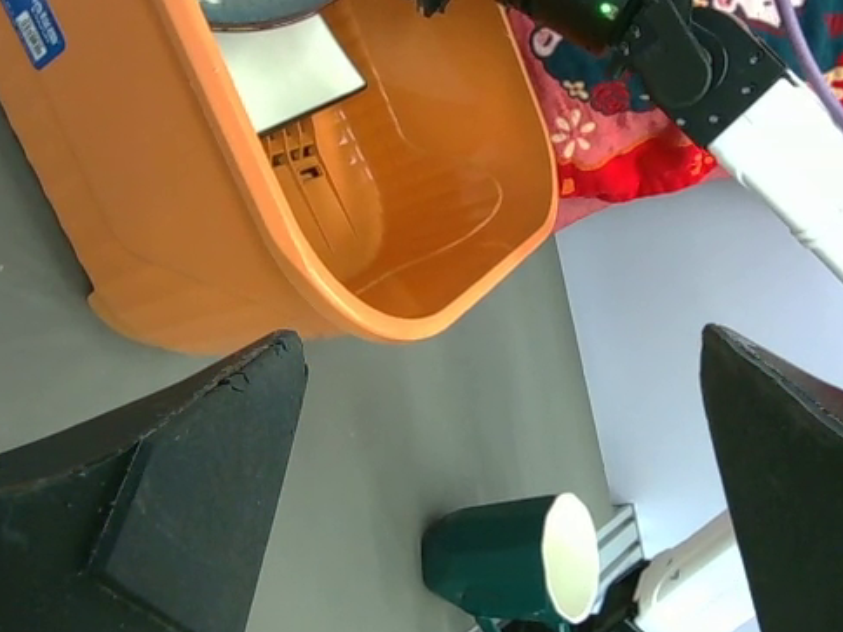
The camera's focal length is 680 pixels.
Input: Is the bin seen at 190,185 more or less of a hazard to an arm working on the left side of the view than to one on the right?
A. less
B. more
Output: B
Input: To get the bin seen at 190,185 centred in the shot as soon as possible, should the camera turn right or left?
A. right
B. left
Output: B
